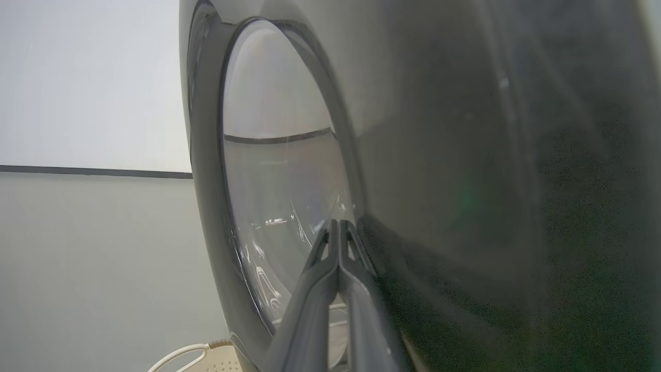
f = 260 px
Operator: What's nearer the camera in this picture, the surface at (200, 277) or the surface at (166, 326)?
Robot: the surface at (166, 326)
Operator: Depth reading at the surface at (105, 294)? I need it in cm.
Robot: around 63.8 cm
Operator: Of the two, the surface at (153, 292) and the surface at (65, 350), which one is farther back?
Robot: the surface at (153, 292)
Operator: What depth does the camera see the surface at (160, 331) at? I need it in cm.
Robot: around 56.5 cm
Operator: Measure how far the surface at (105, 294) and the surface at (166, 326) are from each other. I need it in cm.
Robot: around 22.4 cm
